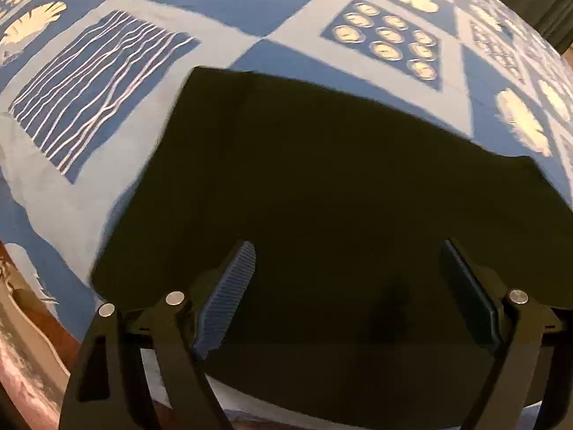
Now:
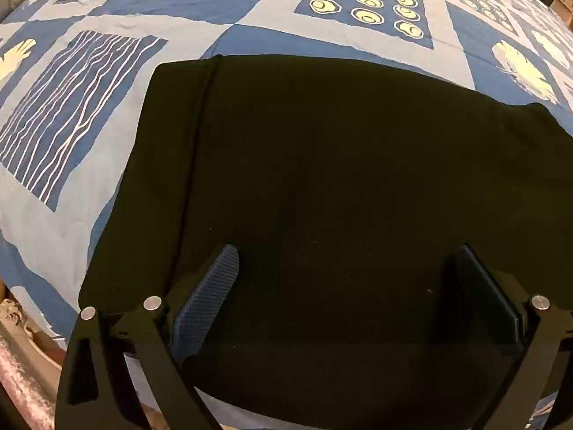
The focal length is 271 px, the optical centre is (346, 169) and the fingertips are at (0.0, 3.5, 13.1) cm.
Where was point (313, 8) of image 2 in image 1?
[337, 34]
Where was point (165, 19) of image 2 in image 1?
[198, 18]
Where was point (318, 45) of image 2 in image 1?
[336, 75]
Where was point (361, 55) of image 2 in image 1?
[374, 91]
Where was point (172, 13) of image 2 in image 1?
[205, 13]
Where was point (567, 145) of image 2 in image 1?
[551, 198]
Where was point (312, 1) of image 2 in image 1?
[337, 27]
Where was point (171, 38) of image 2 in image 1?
[204, 40]
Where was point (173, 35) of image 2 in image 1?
[205, 38]
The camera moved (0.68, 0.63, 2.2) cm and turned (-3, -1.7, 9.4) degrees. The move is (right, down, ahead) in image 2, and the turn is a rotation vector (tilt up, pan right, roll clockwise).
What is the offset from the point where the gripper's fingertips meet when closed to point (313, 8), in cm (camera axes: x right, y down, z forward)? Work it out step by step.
Match in image 1: (337, 34)
Lens distortion: too large to triangulate
Depth ~ 23.2 cm
Right of the camera ~ -3.3 cm
Down from the camera ~ -15.9 cm
Offset = (right, down, depth) - fingertips = (-3.3, -15.9, 23.2) - (0.0, 3.5, 13.1) = (-3.3, -19.4, 10.1) cm
Would closing now pinch that exact spot? no
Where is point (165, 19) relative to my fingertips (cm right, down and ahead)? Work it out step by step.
Match in image 1: (198, 18)
Lens distortion: too large to triangulate
Depth ~ 18.0 cm
Right of the camera ~ -16.7 cm
Down from the camera ~ -13.8 cm
Offset = (right, down, depth) - fingertips = (-16.7, -13.8, 18.0) - (0.0, 3.5, 13.1) = (-16.7, -17.3, 4.9) cm
Would closing now pinch that exact spot? no
